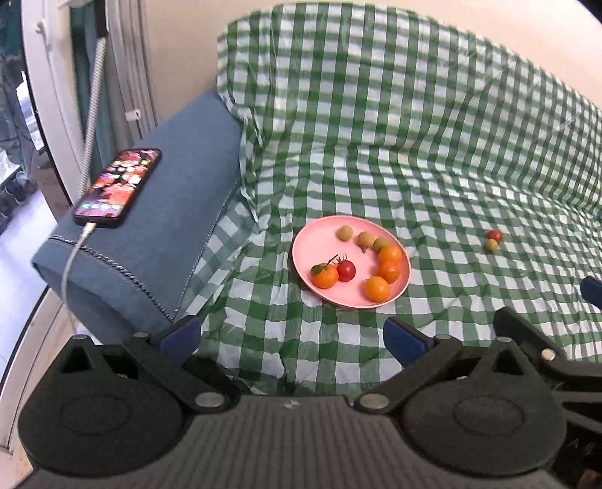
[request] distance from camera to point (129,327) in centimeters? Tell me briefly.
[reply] The camera is 25.9 centimeters from point (129,327).
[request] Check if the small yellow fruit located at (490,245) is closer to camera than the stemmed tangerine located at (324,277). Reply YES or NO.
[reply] NO.
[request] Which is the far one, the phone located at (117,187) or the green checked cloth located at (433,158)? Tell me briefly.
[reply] Farther: the green checked cloth
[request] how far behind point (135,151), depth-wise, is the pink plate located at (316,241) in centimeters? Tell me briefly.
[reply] The gap is 12.7 centimeters.
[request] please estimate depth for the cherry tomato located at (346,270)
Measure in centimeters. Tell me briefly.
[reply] 42.4 centimeters, roughly.
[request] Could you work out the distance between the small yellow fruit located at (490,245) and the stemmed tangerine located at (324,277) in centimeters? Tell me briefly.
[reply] It comes to 39.8 centimeters.
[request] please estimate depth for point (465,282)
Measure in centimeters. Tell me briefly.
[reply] Depth: 44.7 centimeters.
